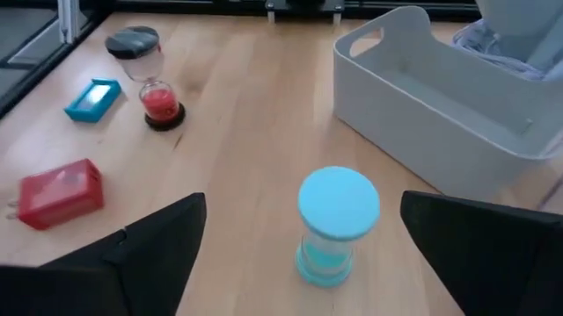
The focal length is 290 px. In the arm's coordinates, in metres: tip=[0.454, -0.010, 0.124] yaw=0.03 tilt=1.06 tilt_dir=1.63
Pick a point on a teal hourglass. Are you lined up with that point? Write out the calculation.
Teal hourglass: pixel (336, 223)
Going straight down, the gripper lands at: (301, 299)
Offset right in the image ≈ 0.016 m
Offset up in the image ≈ 0.013 m
Image right, in the arm's axes = (cos(yaw), sin(yaw)) = (cos(0.03), sin(0.03)) = (1.000, 0.030)
Image up, in the arm's axes = (-sin(yaw), cos(yaw)) = (-0.030, 1.000)
Move = offset right * image right + offset up * image up = 0.016 * (1.000, 0.030) + 0.013 * (-0.030, 1.000) = (0.016, 0.013) m
Goal = tip + move = (0.454, -0.010) + (0.016, 0.013) = (0.470, 0.003) m
Length of the move = sqrt(0.016^2 + 0.013^2) = 0.021 m
Lined up (within 0.02 m)? 0.021 >= 0.02, so no
